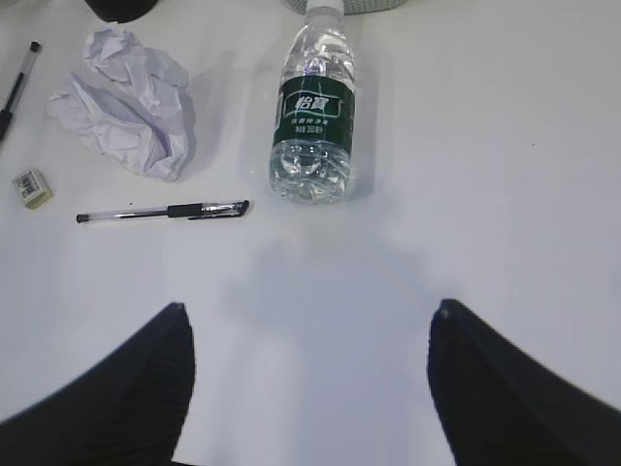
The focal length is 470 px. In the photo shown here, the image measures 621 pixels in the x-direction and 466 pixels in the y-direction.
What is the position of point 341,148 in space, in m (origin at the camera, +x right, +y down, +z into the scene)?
(0.020, -0.048, 0.343)

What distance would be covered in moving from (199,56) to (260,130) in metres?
0.108

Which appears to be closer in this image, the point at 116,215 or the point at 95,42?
the point at 95,42

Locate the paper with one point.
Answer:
[131, 102]

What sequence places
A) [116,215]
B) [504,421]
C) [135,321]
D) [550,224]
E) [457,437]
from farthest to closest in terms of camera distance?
[116,215] > [135,321] > [550,224] > [457,437] > [504,421]

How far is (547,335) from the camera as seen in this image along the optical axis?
314 millimetres

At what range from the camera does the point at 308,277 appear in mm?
359

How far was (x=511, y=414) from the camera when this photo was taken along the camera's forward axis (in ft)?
0.249

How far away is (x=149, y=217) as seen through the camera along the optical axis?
0.404 m

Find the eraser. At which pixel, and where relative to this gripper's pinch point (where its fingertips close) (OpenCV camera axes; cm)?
(31, 187), offset (-24.8, -4.9, 30.4)

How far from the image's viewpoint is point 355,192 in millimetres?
377

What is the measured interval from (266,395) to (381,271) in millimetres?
120

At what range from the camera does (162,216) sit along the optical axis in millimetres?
402

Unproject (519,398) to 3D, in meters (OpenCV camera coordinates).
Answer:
(0.032, 0.029, 0.076)

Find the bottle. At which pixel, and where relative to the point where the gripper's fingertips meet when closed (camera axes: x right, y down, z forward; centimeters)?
[312,116], offset (0.1, -9.5, 21.9)

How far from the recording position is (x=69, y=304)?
391 mm

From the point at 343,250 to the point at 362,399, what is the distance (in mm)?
105

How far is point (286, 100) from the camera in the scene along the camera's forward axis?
13.93 inches

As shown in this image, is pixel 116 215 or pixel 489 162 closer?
pixel 489 162

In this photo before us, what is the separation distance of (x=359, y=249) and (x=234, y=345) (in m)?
0.117
